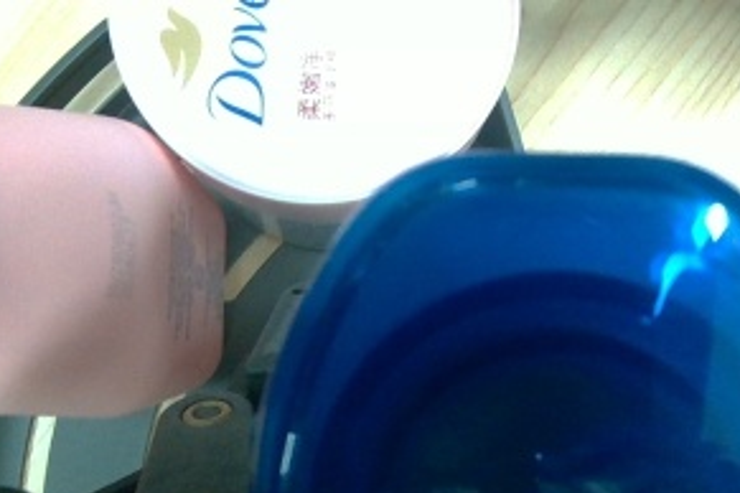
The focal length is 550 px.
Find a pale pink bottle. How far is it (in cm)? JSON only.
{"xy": [69, 326], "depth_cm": 10.3}
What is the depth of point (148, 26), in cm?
12.7
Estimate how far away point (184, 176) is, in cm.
13.4
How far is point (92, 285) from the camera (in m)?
0.104
